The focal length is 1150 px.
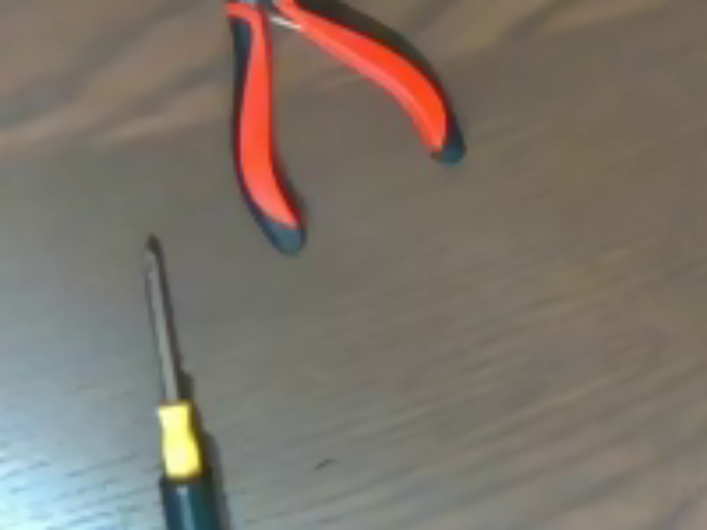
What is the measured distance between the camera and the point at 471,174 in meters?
0.388

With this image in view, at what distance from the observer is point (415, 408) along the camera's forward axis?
0.394 metres

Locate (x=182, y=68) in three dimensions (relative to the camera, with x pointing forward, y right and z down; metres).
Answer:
(0.367, -0.056, -0.064)

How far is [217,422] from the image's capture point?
383mm

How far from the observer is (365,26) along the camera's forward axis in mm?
376

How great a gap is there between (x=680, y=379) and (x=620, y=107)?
95mm

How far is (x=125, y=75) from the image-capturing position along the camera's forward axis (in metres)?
0.365

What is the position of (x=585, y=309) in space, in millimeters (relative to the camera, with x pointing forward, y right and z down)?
(400, 76, 14)

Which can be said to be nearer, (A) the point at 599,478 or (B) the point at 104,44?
(B) the point at 104,44

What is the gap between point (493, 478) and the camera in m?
0.401

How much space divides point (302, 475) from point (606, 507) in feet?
0.343

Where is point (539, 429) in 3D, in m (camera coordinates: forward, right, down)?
(0.402, 0.061, 0.055)

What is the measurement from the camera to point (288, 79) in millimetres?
374

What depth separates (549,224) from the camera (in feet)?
1.294

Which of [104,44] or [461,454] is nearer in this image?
[104,44]

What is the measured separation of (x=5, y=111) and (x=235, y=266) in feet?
0.297

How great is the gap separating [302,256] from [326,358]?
0.116ft

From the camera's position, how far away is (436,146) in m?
0.380

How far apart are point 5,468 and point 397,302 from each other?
0.141m

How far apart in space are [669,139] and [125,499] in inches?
8.58
